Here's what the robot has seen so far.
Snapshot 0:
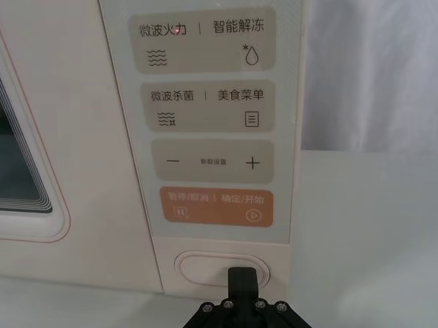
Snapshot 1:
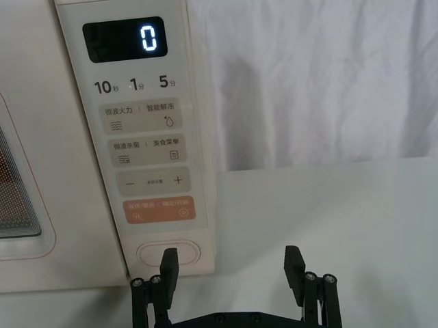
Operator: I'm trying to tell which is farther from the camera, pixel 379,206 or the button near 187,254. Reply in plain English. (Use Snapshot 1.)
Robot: Comparing how far pixel 379,206 and the button near 187,254 are from the camera, the farther is pixel 379,206.
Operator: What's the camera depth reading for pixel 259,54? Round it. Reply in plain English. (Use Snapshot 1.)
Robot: The distance from the camera to pixel 259,54 is 49 cm.
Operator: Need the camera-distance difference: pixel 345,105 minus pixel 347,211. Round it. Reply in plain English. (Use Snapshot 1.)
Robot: From the camera, pixel 345,105 is more distant than pixel 347,211 by 17 cm.
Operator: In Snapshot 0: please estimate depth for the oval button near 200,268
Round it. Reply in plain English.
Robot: Looking through the camera, the oval button near 200,268 is about 18 cm away.
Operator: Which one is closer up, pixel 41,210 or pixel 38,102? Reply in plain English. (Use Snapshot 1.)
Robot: In the depth comparison of pixel 41,210 and pixel 38,102, the closer one is pixel 38,102.
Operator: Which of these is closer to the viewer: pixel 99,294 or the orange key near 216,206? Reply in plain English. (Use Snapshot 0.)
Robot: Looking at pixel 99,294 and the orange key near 216,206, what sits nearer the lens is the orange key near 216,206.
